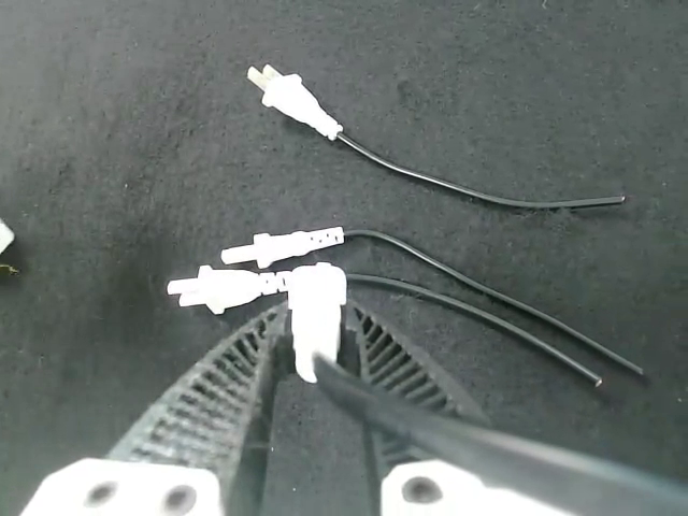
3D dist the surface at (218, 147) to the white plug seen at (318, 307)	15.0 centimetres
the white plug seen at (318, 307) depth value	12.5 centimetres
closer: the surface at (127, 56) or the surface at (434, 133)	The surface at (434, 133)
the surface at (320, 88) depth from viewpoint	24.6 centimetres
